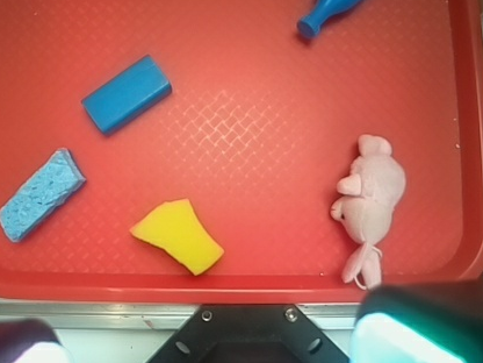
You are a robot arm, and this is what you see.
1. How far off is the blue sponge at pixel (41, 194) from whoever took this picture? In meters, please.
0.269
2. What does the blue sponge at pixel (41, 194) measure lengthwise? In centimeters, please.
7.1
